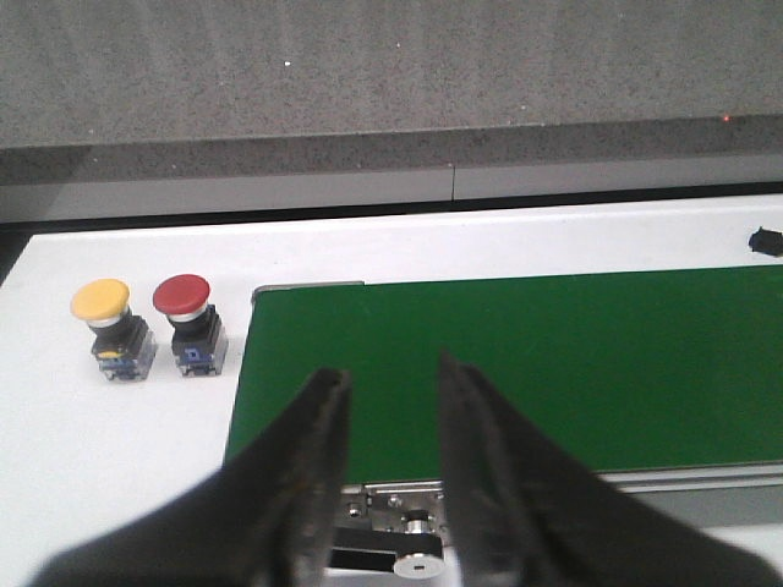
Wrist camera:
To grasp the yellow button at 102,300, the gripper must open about 3.7cm.
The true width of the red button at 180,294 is 3.7cm.
